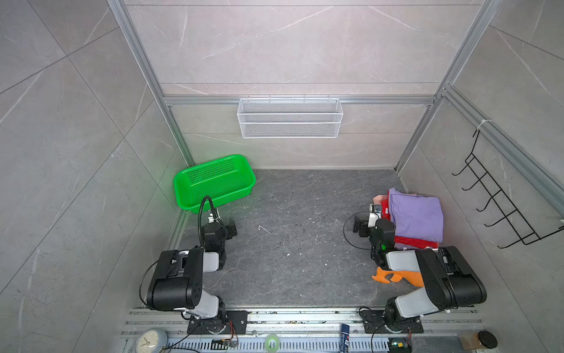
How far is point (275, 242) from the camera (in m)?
0.94
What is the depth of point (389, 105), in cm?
97.6
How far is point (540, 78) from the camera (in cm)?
58.0
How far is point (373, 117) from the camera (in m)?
1.02
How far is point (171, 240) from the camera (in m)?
1.01
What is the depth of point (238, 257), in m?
0.91
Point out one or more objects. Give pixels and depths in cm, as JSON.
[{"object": "white wire mesh shelf", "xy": [323, 123], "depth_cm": 100.5}]
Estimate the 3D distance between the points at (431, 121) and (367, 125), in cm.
28.6
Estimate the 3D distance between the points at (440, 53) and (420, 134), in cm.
35.7
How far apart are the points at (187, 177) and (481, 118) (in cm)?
125.0
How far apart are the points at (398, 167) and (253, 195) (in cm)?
85.0
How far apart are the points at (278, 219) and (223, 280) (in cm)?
34.8
